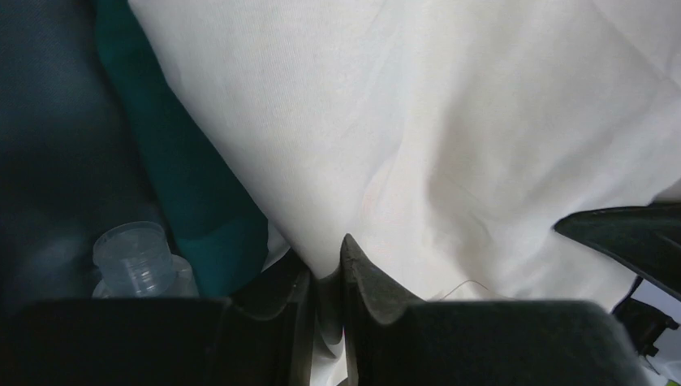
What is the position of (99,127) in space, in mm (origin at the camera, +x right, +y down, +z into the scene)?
(-92, -25, 131)

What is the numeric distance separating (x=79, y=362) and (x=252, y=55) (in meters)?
0.080

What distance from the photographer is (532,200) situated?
182 mm

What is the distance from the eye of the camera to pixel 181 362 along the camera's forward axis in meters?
0.030

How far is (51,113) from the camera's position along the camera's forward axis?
120 millimetres

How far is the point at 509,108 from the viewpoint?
0.160m

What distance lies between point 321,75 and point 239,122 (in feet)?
0.092

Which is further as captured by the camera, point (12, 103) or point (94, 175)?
point (94, 175)

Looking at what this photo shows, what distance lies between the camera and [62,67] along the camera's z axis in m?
0.117

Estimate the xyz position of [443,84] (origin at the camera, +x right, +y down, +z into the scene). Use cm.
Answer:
(4.3, -4.5, 14.7)

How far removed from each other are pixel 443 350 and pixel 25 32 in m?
0.149

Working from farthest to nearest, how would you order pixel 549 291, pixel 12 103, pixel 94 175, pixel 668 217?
pixel 549 291 → pixel 668 217 → pixel 94 175 → pixel 12 103

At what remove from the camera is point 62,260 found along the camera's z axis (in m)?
0.140

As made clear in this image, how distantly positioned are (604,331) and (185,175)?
14.0 cm

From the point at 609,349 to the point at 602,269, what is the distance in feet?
0.683

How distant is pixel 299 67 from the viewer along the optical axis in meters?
0.099

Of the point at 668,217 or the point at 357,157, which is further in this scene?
the point at 668,217

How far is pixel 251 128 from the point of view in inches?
3.94

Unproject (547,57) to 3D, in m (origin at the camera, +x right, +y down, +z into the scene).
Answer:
(0.087, -0.057, 0.149)

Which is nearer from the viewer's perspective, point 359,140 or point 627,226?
point 359,140

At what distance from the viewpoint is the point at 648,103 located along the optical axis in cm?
15.2

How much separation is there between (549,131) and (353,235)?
0.104 m

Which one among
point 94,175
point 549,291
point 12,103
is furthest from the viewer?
point 549,291
